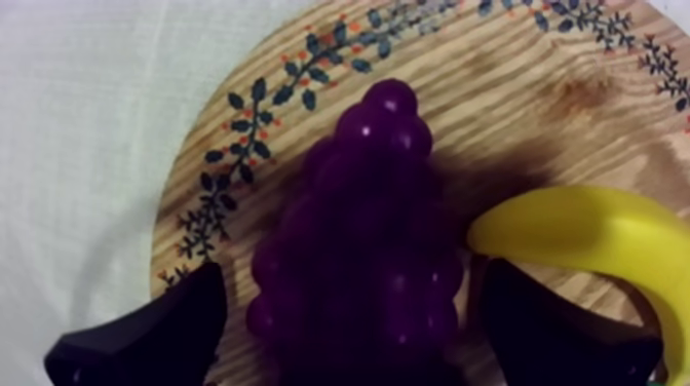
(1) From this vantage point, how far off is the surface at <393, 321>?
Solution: 0.107 m
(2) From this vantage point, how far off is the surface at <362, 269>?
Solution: 0.110 m
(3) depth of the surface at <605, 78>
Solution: 0.134 m
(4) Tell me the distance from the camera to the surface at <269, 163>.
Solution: 0.155 m
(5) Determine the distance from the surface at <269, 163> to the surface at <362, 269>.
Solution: 0.066 m
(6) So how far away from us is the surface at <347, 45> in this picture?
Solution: 0.145 m
